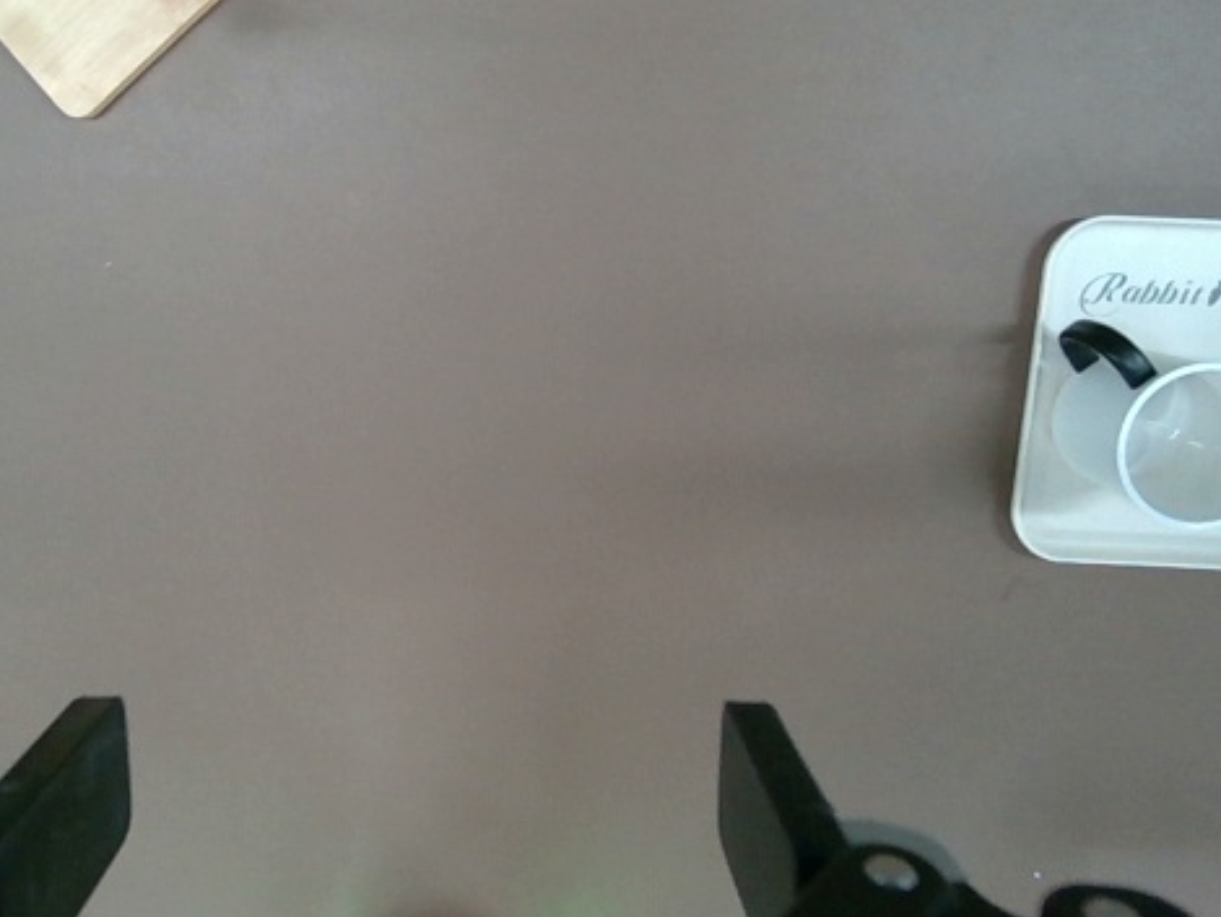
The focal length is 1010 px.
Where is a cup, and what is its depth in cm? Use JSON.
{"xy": [1196, 442], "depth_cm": 63.0}
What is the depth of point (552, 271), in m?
0.636
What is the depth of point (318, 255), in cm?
63.9
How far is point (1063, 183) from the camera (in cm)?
61.3
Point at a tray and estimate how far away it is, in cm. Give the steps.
Location: (1201, 289)
Edge pixels: (1158, 564), (1174, 219)
Size in pixels = √((1174 - 1158)² + (564 - 219)²) = 345 px
Physical size ≈ 22.0 cm
Distance from the camera = focal length · physical size / size in pixels = 1010 · 22.0 / 345 = 64.4 cm
